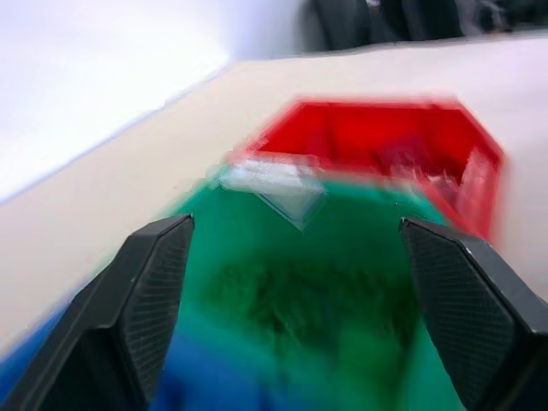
The depth of the surface at (134, 132) is 63.8 cm.
Seen from the camera, the surface at (526, 288) lies at a depth of 6.2 cm.
The surface at (219, 303) sits 22.6 cm from the camera.
As the crow flies, the surface at (134, 132) to the surface at (248, 61) is 36.8 cm.
From the lens, the surface at (162, 234) is about 7.9 cm away.
Comparing the surface at (472, 171) with the surface at (503, 277), the nearer to the camera is the surface at (503, 277).
